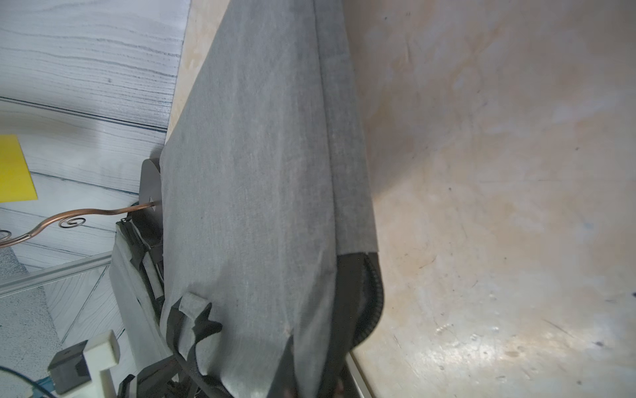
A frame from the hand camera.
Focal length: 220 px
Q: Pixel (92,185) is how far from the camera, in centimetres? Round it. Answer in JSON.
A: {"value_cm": 46}
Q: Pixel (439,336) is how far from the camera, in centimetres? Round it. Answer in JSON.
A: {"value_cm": 16}
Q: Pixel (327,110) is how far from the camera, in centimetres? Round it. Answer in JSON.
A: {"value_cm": 9}
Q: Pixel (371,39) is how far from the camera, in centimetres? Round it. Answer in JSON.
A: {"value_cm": 15}
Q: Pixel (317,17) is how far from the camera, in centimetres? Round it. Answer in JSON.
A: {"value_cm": 9}
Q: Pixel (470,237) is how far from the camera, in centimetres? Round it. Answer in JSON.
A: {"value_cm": 14}
